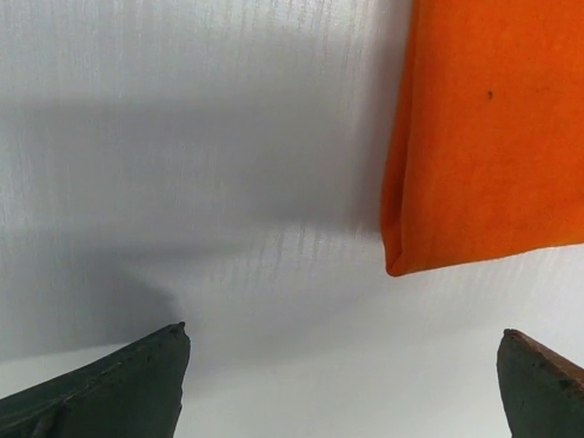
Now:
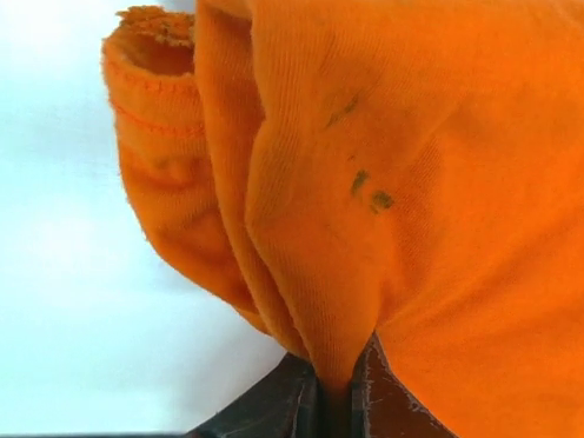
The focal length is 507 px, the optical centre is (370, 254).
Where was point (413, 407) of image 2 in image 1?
on the gripper
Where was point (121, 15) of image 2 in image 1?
out of view
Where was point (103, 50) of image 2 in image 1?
out of view
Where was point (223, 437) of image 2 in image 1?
on the gripper
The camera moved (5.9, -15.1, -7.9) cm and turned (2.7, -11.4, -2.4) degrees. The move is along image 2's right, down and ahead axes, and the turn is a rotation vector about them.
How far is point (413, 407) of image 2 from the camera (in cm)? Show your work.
In image 1: it moves with the camera, so can't triangulate
Depth ≈ 8.8 cm
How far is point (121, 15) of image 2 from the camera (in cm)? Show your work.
In image 1: out of view, so can't triangulate
Depth ≈ 10.8 cm
